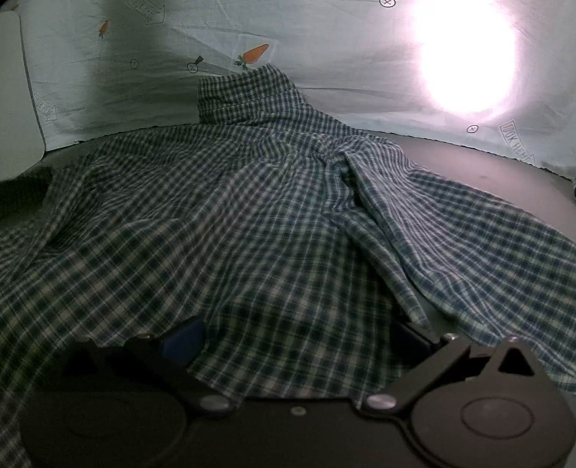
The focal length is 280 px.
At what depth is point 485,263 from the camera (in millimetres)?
176

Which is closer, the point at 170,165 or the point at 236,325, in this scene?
the point at 236,325

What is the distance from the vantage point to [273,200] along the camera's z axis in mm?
249

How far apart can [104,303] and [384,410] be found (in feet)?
0.558

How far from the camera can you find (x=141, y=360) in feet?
0.227

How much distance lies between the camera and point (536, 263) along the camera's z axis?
141 millimetres

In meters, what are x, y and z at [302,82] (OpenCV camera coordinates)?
(0.023, -0.281, 0.473)

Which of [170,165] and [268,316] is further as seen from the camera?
[170,165]

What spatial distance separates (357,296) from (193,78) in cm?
55.7

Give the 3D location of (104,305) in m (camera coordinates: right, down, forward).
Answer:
(-0.117, 0.043, 0.149)

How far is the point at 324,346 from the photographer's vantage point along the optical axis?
0.131 m

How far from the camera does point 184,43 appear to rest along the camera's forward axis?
45.8 centimetres

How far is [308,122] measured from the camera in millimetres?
428

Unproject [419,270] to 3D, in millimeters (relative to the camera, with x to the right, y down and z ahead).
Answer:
(83, 22, 165)

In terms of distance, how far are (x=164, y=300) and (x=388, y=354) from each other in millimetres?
131

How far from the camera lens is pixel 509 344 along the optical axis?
6.8 centimetres

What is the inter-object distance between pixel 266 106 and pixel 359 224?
0.319 m

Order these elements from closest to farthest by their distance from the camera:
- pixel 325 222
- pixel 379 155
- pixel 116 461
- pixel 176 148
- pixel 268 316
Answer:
pixel 116 461 < pixel 268 316 < pixel 325 222 < pixel 379 155 < pixel 176 148

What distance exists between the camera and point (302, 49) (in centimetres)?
43.3

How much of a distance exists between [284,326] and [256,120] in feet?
1.218

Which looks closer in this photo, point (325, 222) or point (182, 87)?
point (325, 222)

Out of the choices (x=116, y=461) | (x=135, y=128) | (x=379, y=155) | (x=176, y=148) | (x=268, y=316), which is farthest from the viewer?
(x=135, y=128)

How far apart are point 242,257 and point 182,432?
14.7cm
